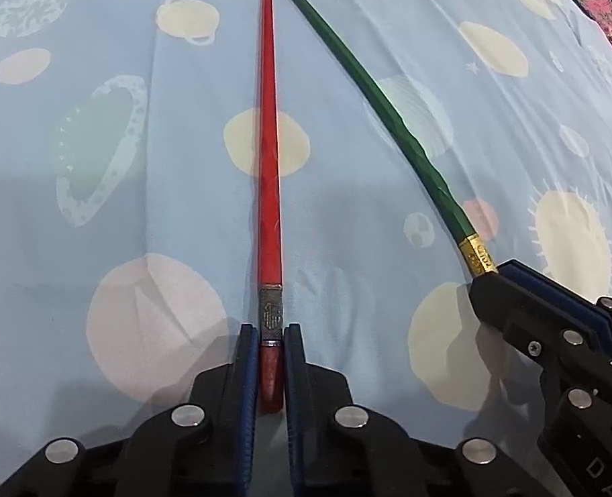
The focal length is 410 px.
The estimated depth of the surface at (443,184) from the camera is sixteen centimetres.
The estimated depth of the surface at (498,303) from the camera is fourteen centimetres.
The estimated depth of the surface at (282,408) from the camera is twelve centimetres.
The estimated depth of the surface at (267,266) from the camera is fourteen centimetres.
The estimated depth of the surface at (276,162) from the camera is fifteen centimetres.
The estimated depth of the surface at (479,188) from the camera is seventeen centimetres.
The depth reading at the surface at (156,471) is six centimetres.
